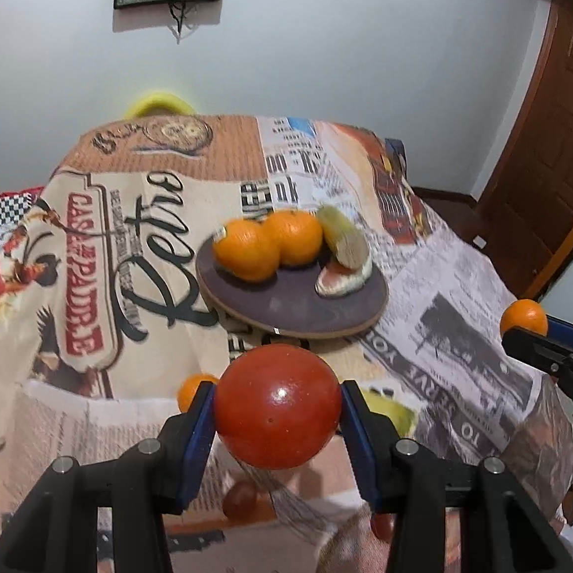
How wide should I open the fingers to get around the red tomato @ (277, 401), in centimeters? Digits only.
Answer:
4.4
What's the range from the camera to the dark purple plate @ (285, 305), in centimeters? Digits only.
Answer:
27.8
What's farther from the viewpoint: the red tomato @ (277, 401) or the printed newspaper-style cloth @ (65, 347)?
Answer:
printed newspaper-style cloth
